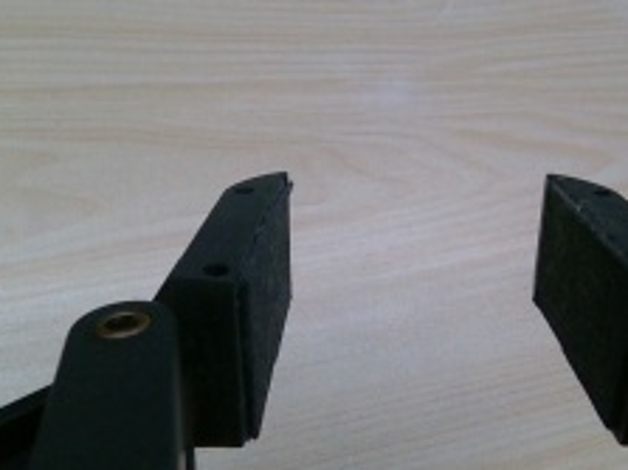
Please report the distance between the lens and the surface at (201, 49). 24.7 centimetres
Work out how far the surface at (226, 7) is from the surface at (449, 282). 15.3 centimetres
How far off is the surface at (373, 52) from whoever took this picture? 26.3 centimetres
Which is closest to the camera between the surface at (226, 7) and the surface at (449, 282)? The surface at (449, 282)
